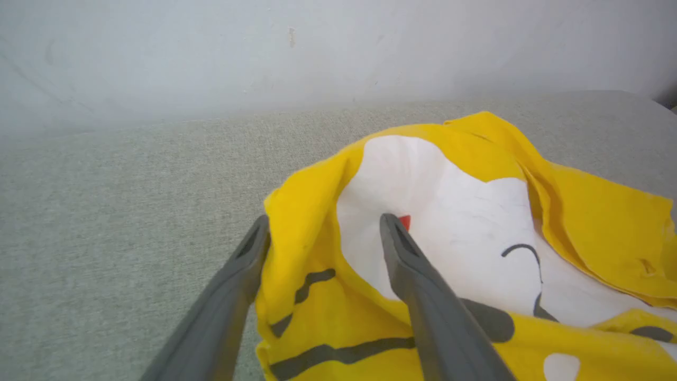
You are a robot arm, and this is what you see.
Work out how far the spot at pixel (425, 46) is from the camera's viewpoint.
roughly 30.7 cm
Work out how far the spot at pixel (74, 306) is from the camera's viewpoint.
roughly 11.8 cm
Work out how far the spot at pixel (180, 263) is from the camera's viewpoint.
roughly 13.7 cm
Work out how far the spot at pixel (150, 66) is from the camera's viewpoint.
roughly 26.4 cm
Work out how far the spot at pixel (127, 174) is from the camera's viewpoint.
roughly 16.5 cm
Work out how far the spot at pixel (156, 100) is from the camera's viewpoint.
roughly 29.8 cm
